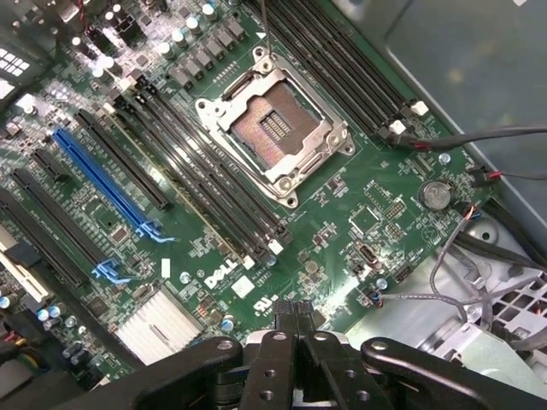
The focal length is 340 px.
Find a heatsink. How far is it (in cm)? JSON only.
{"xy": [158, 324], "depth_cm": 23.2}
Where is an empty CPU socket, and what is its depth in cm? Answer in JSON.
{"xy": [273, 129], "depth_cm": 24.0}
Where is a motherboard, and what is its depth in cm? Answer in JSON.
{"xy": [342, 201], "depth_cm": 24.3}
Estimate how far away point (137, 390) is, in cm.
7.8
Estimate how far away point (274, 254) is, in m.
0.24
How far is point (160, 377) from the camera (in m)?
0.08
